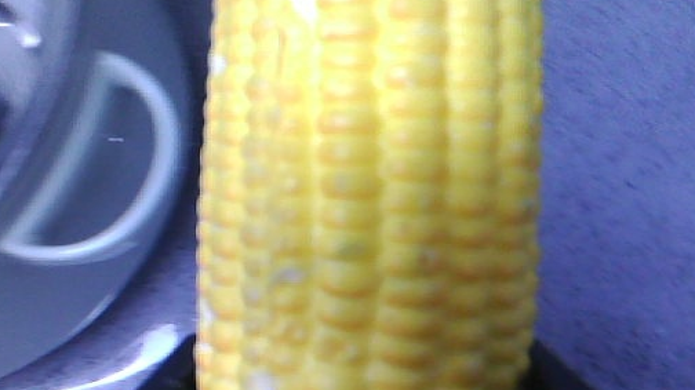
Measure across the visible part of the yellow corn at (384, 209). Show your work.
Real size: about 4.5 cm
Opposite edges: (199, 206), (537, 213)
Apparent size = sqrt((537 - 199)^2 + (213 - 206)^2) = 338 px
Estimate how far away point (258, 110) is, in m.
0.08
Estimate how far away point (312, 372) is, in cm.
7.8
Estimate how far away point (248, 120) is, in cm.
8.4
